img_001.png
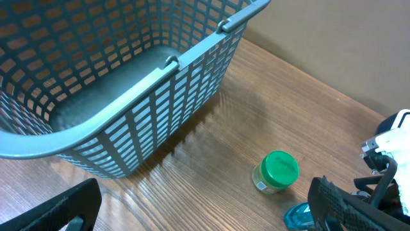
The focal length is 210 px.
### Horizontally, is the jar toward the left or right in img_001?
Right

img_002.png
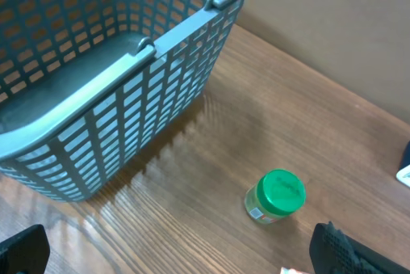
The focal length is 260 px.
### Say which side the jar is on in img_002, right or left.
Right

